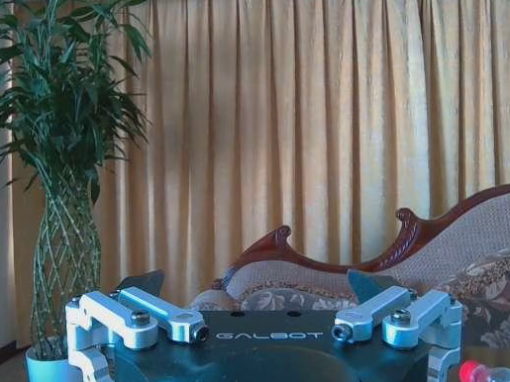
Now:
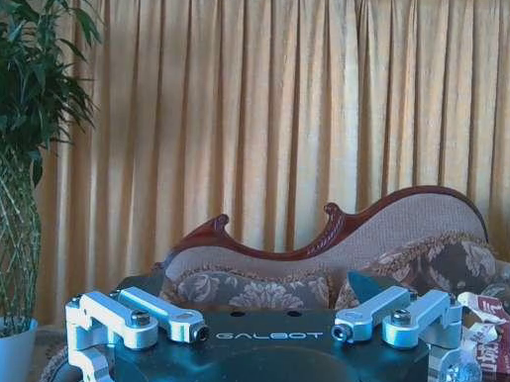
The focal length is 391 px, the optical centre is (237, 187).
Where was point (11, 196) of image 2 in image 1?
[70, 216]
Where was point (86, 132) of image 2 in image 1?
[141, 147]
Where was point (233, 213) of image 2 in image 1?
[294, 223]
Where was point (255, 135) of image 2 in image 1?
[312, 139]
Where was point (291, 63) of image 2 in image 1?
[348, 60]
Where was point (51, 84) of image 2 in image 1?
[103, 102]
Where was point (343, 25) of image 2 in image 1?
[403, 13]
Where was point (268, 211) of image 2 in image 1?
[332, 219]
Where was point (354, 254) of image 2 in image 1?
[434, 265]
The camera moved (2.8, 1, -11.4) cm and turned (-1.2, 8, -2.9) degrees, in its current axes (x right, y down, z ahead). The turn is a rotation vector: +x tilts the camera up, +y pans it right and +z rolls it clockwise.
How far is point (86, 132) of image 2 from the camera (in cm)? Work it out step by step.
Same point in image 1: (141, 147)
Lens distortion: small
With the camera's turn undone = (141, 147) rotated by (1.2, -8, 2.9) degrees = (83, 130)
Shift in x = 83 - 86 = -3 px, too small to triangulate
Depth by eye: about 248.9 cm
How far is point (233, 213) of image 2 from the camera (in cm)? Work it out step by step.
Same point in image 1: (294, 223)
Lens distortion: small
With the camera's turn undone = (294, 223) rotated by (1.2, -8, 2.9) degrees = (237, 216)
Shift in x = 237 - 233 = 4 px, too small to triangulate
Depth by eye: about 251.0 cm
